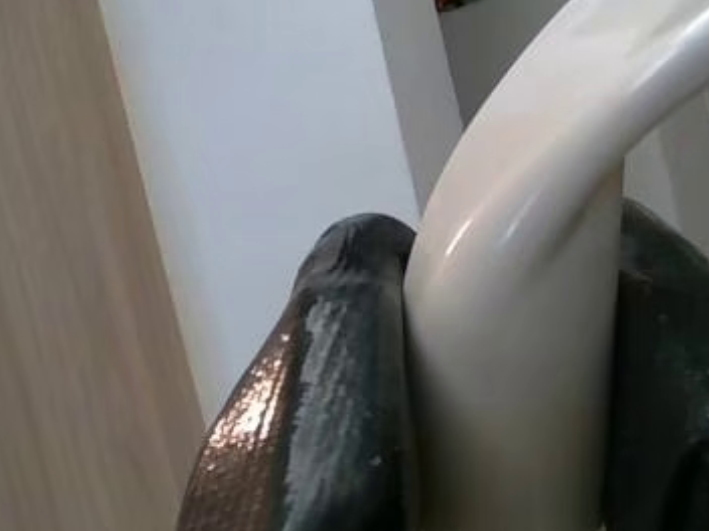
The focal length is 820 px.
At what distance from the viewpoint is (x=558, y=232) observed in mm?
64

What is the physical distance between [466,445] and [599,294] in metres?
0.018

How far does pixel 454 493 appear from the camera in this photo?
0.248ft

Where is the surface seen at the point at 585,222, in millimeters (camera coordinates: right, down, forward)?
(18, -4, 65)

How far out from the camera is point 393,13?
914 mm

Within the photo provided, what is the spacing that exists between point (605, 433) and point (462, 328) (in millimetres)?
17

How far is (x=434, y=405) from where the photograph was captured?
7.2 centimetres

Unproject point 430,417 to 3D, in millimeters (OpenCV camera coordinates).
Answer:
(7, 13, 72)

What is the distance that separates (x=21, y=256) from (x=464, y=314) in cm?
108.2

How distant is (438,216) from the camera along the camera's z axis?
0.070 metres

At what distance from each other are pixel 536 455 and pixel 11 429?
1.073m

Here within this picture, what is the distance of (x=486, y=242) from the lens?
6.5 cm

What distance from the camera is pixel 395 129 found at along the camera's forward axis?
908mm

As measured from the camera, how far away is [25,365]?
1.054 meters

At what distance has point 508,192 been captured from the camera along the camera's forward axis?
0.211 feet

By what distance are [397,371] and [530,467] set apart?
0.79 inches

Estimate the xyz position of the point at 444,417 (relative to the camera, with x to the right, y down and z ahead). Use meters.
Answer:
(0.008, 0.013, 0.072)
